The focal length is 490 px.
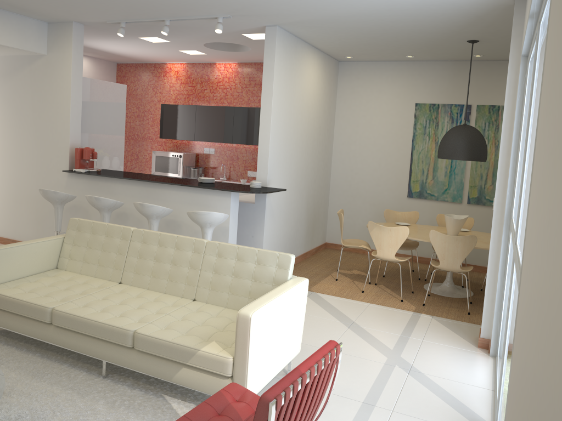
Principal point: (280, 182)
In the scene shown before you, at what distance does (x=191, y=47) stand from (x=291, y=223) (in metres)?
3.29

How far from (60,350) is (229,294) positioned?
4.70ft

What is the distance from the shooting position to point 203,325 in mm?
3535

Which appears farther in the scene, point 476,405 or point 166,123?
point 166,123

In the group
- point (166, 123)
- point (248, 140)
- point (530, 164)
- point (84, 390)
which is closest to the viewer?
point (530, 164)

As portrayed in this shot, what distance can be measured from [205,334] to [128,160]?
294 inches

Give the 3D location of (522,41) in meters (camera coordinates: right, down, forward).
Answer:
(2.11, -1.23, 4.26)

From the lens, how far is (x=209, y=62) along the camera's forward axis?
9.22 metres

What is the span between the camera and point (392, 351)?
4.31 m

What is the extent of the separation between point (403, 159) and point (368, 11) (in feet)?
10.8

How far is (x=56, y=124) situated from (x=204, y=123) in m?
2.83

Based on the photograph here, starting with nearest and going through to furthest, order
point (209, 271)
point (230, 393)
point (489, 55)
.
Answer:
point (230, 393) → point (209, 271) → point (489, 55)

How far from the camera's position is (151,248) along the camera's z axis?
4.25 m

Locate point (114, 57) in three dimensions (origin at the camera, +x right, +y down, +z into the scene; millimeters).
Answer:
(-3246, -2419, 9468)

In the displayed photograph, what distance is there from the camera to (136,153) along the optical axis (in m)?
10.1

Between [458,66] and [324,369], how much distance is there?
20.6 ft

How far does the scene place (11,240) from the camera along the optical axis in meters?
7.14

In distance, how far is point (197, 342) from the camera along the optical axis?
10.5ft

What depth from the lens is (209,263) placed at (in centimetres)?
400

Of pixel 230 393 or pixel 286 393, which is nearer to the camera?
pixel 286 393

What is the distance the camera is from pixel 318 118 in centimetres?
749

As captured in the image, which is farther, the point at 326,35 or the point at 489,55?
the point at 489,55

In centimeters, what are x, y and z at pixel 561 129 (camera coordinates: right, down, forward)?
(38, -7, 66)
